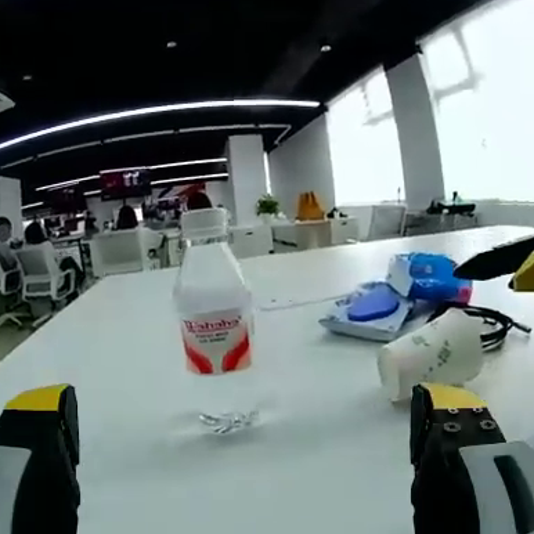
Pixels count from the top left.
> From the camera's view, would pushing the paper cup on its right side make it slide toward the bottle at 210,295? Answer in JSON.
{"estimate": "yes"}
> If a tool must reach the paper cup from the side facing the bottle at 210,295, is that right or left, from the camera's view? Answer in JSON.
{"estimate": "left"}
